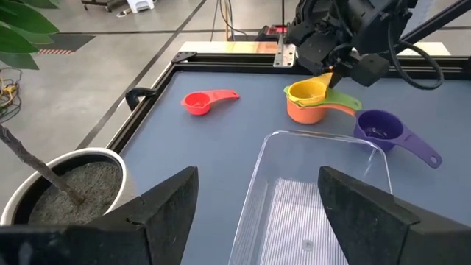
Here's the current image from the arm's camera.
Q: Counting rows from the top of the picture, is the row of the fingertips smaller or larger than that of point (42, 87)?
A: The row number is larger for the fingertips.
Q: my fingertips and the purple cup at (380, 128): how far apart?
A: About 397mm from the purple cup at (380, 128).
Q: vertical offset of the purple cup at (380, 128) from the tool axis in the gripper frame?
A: You'd move 78mm down.
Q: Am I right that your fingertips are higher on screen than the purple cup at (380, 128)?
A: No.
